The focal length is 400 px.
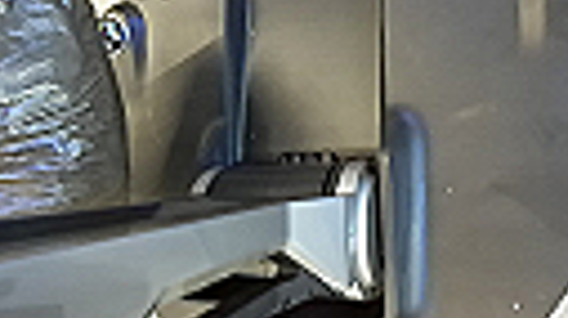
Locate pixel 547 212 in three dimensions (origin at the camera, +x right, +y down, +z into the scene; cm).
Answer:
(22.8, 4.7, 33.2)

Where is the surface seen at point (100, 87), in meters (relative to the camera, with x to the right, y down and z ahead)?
(-0.135, -0.053, 0.313)

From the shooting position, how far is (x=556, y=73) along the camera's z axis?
1.097 ft

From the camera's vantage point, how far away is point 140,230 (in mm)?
174

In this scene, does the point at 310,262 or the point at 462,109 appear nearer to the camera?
the point at 310,262

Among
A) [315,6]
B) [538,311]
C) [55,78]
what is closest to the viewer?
[55,78]

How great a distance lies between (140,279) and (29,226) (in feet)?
0.150

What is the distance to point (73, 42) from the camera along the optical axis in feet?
0.970

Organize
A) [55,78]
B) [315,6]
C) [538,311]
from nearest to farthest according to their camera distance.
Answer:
[55,78] < [538,311] < [315,6]

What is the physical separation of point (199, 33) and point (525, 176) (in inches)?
15.74

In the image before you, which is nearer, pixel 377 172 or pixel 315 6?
pixel 377 172

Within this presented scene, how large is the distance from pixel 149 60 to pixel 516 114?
44.0cm

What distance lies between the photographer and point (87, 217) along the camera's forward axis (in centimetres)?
17.8

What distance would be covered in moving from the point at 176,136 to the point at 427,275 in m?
0.338

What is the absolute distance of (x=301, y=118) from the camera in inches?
18.87

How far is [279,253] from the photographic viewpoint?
0.953ft

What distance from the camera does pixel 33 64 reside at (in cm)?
28.0

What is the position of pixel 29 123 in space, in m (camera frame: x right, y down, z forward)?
(-0.163, -0.023, 0.275)

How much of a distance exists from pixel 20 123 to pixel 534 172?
394 millimetres

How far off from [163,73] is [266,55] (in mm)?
136

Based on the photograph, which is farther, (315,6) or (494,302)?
(315,6)

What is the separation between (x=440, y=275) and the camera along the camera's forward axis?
363 mm

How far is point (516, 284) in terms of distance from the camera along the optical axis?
13.33 inches
